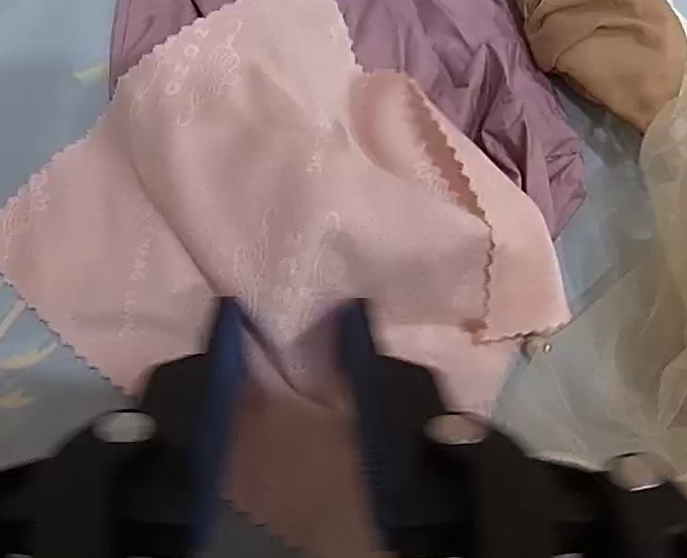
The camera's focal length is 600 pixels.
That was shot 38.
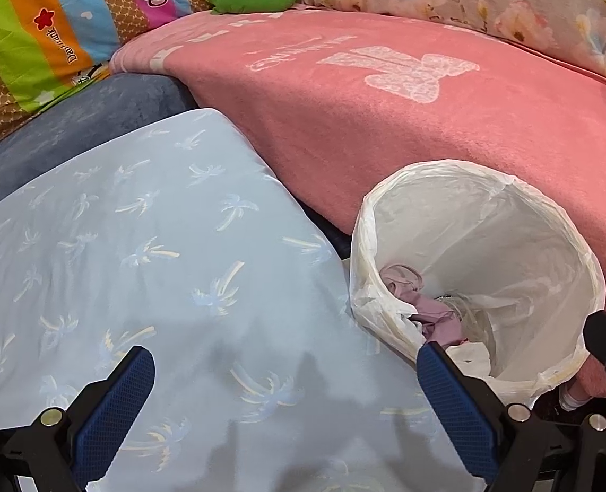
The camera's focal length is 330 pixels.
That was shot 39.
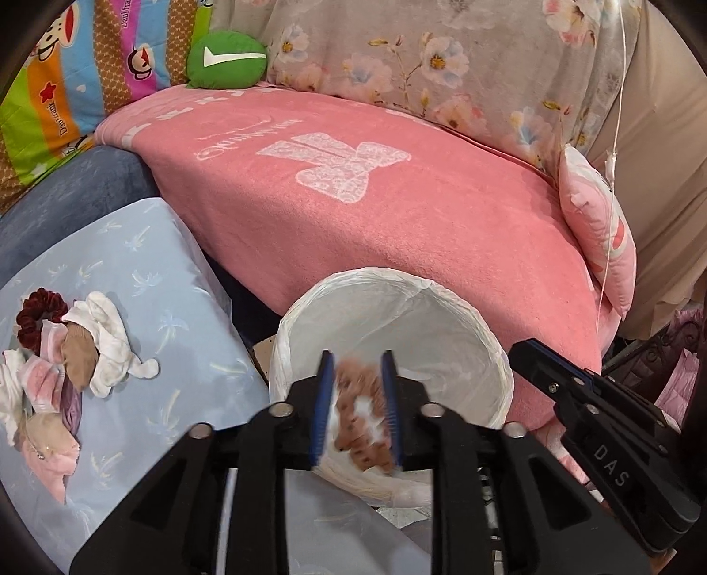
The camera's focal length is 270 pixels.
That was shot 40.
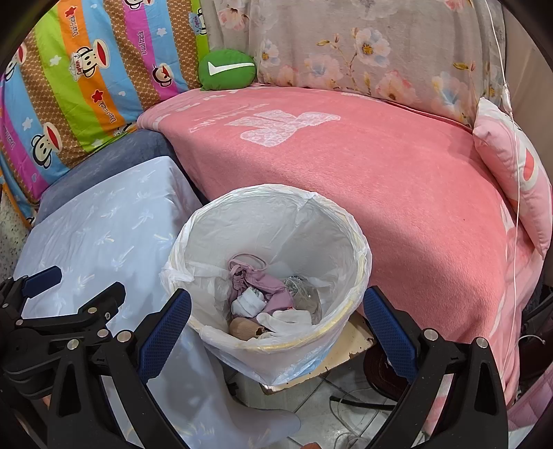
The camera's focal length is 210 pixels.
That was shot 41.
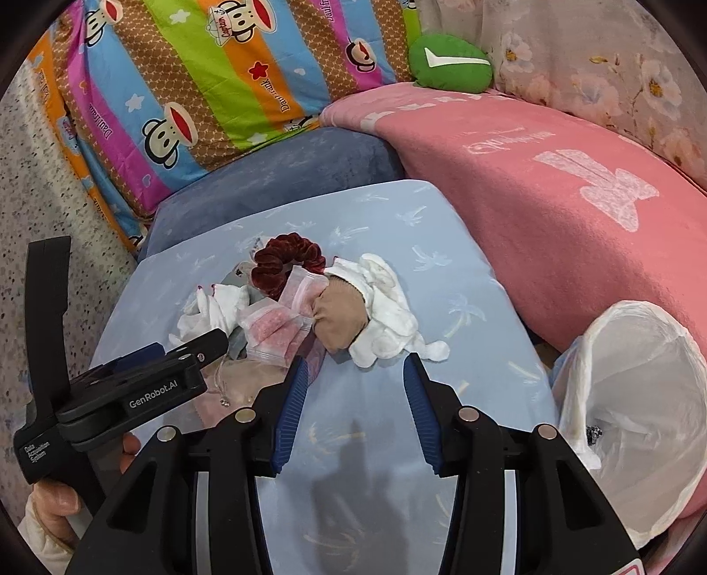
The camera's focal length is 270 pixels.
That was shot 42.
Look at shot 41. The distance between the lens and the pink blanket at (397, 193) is 10.8 inches.
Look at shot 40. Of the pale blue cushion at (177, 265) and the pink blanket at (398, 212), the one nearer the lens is the pale blue cushion.
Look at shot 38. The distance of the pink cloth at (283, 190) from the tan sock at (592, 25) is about 4.1 inches.
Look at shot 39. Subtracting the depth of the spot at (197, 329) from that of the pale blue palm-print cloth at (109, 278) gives 1.4 inches.
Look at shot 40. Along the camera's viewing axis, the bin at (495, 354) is 10.8 inches out.
